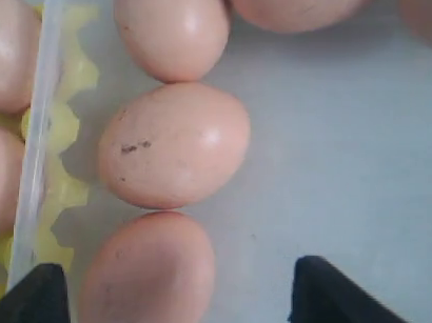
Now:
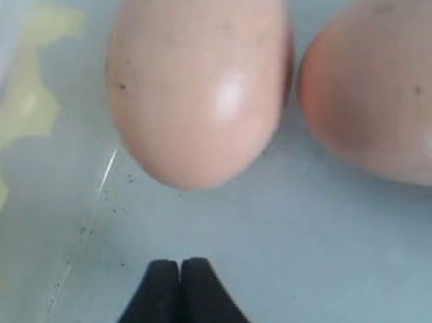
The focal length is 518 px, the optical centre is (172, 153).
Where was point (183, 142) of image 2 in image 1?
[167, 47]
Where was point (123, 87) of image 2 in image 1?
[127, 28]
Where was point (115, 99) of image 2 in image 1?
[124, 39]
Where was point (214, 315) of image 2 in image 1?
on the gripper
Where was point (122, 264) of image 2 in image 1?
hidden
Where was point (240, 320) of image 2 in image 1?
on the gripper
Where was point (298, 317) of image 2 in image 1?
[285, 151]
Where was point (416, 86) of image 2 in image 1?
out of view
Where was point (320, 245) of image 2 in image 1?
[287, 101]
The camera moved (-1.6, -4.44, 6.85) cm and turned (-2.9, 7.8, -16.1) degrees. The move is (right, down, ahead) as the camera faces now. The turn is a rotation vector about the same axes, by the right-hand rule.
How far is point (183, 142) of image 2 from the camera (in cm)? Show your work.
Match in image 1: (167, 47)
Lens distortion: small
Corrected for the turn = (167, 47) rotated by (2.9, -7.8, 16.1) degrees = (130, 12)
Disparity in y = 12 - 142 = -130 px
Pixels from centre = 12 - 153 = -141 px
Depth = (focal length * move down - pixels from centre * move ahead) / disparity = (518 * (-4.44) - (-141) * 6.85) / (-130) = (-2299.92 - (-965.85)) / (-130) = -1334.07 / (-130) = 10.3 cm
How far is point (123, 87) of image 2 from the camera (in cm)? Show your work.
Match in image 1: (127, 28)
Lens distortion: small
Corrected for the turn = (127, 28) rotated by (2.9, -7.8, 16.1) degrees = (96, -20)
Disparity in y = -20 - 87 = -107 px
Pixels from centre = -20 - 153 = -173 px
Depth = (focal length * move down - pixels from centre * move ahead) / disparity = (518 * (-4.44) - (-173) * 6.85) / (-107) = (-2299.92 - (-1185.05)) / (-107) = -1114.87 / (-107) = 10.4 cm
